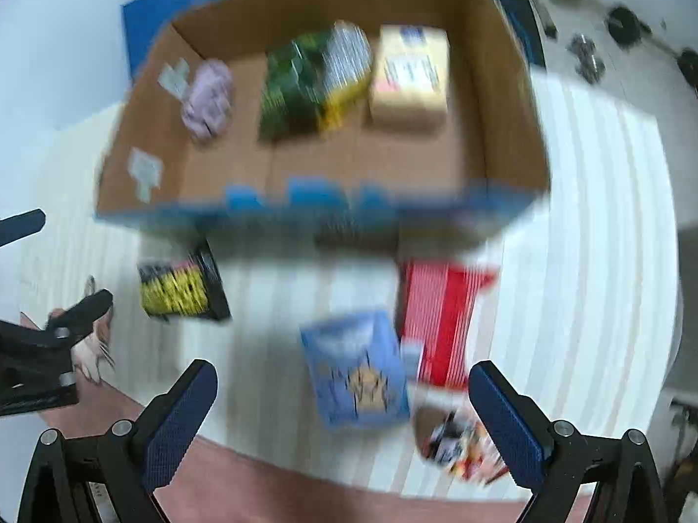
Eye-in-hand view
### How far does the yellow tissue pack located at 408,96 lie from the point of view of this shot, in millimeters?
202mm

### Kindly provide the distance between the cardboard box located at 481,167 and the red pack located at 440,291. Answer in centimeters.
11.1cm

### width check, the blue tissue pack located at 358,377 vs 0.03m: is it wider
Yes

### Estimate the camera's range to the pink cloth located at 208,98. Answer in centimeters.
24.8cm

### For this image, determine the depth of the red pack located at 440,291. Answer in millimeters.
213mm

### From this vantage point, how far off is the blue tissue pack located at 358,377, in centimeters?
21.7cm

